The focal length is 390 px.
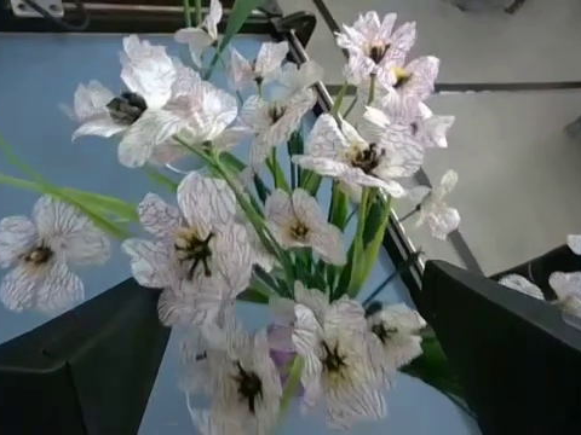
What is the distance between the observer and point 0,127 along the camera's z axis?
0.37m

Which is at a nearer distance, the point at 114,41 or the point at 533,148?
the point at 114,41

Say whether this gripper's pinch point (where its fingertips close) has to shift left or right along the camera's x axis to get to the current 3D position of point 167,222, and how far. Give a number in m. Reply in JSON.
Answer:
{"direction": "left", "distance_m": 0.037}

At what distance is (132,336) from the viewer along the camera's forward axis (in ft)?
0.25

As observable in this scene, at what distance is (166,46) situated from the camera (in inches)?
19.55

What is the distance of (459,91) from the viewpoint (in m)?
2.40

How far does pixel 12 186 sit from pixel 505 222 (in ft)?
6.86

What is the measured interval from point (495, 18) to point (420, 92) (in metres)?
3.56

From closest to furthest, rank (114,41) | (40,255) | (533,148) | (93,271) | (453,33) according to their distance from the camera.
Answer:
(40,255) < (93,271) < (114,41) < (533,148) < (453,33)

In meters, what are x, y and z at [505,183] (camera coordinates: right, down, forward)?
(1.134, -0.183, 2.126)

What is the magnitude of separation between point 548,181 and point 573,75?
1356mm

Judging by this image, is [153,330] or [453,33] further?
[453,33]

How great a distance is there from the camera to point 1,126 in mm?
368

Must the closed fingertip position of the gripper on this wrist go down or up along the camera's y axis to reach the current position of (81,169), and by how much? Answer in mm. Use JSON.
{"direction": "up", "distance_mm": 65}

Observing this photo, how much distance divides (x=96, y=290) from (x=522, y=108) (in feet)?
9.45

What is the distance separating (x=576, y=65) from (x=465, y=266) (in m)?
2.49

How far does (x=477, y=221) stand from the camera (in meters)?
1.90

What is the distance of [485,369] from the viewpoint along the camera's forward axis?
0.09 metres

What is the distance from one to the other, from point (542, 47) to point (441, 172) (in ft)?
6.49

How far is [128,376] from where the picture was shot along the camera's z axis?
7.5cm

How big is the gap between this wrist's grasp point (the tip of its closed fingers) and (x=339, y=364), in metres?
0.04

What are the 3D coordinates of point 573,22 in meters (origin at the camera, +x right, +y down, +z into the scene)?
(2.508, -1.738, 3.566)

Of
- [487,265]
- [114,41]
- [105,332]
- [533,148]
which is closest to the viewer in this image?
[105,332]

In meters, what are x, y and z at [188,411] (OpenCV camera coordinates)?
(-0.083, 0.157, 0.316)

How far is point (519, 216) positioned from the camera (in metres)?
2.04

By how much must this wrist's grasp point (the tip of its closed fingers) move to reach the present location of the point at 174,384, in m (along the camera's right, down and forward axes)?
(-0.101, 0.121, 0.212)
